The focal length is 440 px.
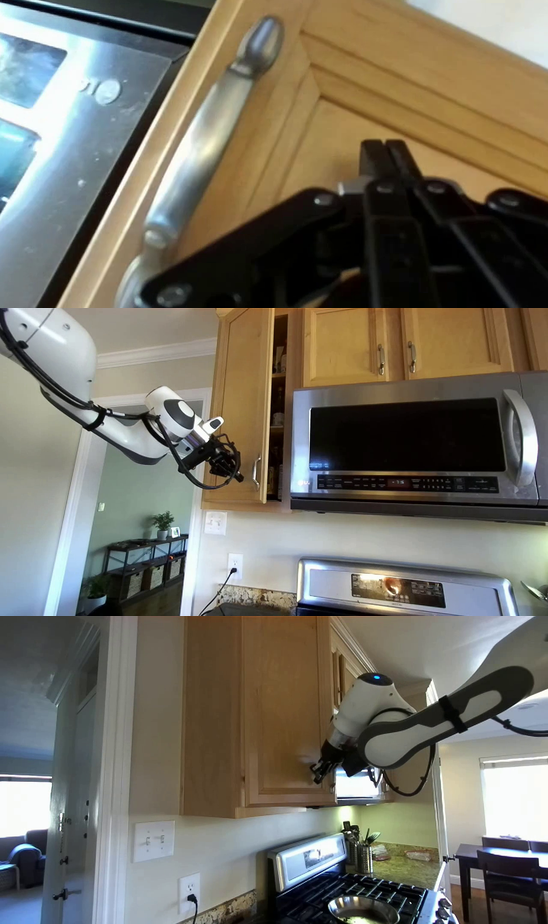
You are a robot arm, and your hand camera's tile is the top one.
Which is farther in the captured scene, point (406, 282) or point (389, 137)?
point (389, 137)

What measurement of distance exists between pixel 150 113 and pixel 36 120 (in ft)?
0.29

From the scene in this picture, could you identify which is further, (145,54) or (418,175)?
(145,54)

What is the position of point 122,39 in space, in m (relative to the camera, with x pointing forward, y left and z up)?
(0.311, 0.105, 0.080)

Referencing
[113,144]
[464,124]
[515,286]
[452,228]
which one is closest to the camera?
[515,286]

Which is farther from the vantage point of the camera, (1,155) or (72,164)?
(1,155)

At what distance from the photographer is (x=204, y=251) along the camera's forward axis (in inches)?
4.00

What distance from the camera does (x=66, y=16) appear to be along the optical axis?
0.36 meters

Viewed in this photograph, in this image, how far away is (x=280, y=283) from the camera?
113mm

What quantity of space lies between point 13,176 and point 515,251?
30.9cm

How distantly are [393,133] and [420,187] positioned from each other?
7.7 centimetres

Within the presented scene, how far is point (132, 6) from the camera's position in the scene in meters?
0.34

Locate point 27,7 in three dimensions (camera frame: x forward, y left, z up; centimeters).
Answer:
(37.7, 20.4, 12.2)

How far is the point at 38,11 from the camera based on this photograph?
37.3cm

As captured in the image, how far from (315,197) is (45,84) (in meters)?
0.27

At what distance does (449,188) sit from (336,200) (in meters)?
0.03

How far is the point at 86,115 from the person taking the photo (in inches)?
11.70

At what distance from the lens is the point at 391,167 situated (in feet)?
0.46

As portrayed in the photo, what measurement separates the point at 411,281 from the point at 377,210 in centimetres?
3.3

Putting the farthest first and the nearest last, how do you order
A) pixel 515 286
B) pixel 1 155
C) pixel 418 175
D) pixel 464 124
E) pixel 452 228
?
1. pixel 1 155
2. pixel 464 124
3. pixel 418 175
4. pixel 452 228
5. pixel 515 286

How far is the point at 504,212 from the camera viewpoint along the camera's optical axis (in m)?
0.11

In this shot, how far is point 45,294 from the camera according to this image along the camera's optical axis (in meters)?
0.27

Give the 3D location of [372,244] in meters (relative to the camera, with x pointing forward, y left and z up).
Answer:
(0.094, -0.021, -0.019)
